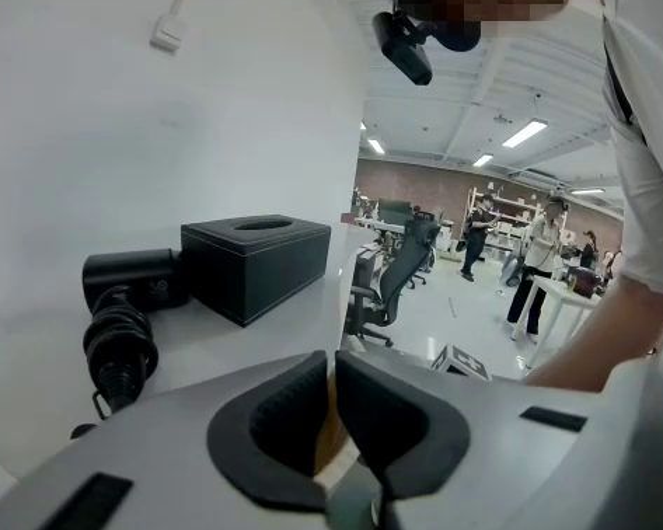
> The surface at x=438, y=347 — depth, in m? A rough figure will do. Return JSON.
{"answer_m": 2.1}
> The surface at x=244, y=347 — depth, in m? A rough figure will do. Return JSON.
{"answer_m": 0.2}
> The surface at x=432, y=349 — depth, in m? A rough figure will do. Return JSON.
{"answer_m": 2.1}
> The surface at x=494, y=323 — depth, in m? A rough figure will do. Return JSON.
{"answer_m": 2.6}
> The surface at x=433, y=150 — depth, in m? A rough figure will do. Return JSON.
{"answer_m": 4.9}
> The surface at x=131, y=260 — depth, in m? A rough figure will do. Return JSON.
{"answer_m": 0.2}
